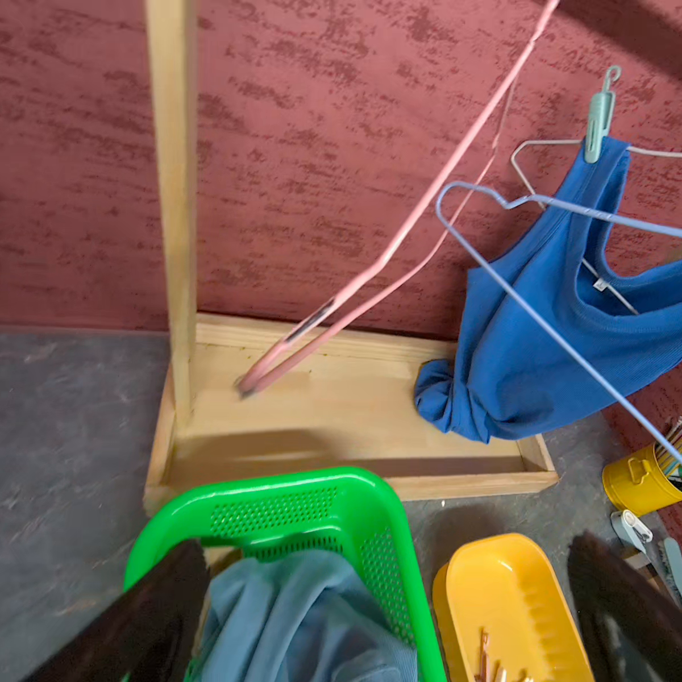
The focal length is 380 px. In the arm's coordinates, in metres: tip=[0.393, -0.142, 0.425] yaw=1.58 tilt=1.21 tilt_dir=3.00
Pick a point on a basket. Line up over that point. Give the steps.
Basket: pixel (337, 510)
Spot straight below the gripper: (245, 653)
Gap right in the image ≈ 0.080 m
Gap up in the image ≈ 0.133 m
Image right, in the arm's axes = (cos(yaw), sin(yaw)) = (cos(1.58), sin(1.58)) = (-0.009, 1.000)
Image up, in the arm's axes = (-sin(yaw), cos(yaw)) = (-1.000, -0.009)
Move = gap right × image right + gap up × image up = 0.080 × (-0.009, 1.000) + 0.133 × (-1.000, -0.009) = (-0.134, 0.079) m
Goal = tip + move = (0.393, -0.142) + (-0.134, 0.079) = (0.259, -0.063) m
Length of the move = √((-0.134)² + 0.079²) = 0.156 m
Already lined up (within 0.02 m)? 0.156 ≥ 0.02, so no
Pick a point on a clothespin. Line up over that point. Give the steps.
Clothespin: pixel (602, 105)
Spot straight below the gripper: (245, 653)
Gap right in the image ≈ 0.207 m
Gap up in the image ≈ 0.374 m
Image right, in the arm's axes = (cos(yaw), sin(yaw)) = (cos(1.58), sin(1.58)) = (-0.009, 1.000)
Image up, in the arm's axes = (-sin(yaw), cos(yaw)) = (-1.000, -0.009)
Move = gap right × image right + gap up × image up = 0.207 × (-0.009, 1.000) + 0.374 × (-1.000, -0.009) = (-0.376, 0.204) m
Goal = tip + move = (0.393, -0.142) + (-0.376, 0.204) = (0.017, 0.062) m
Length of the move = √((-0.376)² + 0.204²) = 0.428 m
Already lined up (within 0.02 m)? 0.428 ≥ 0.02, so no
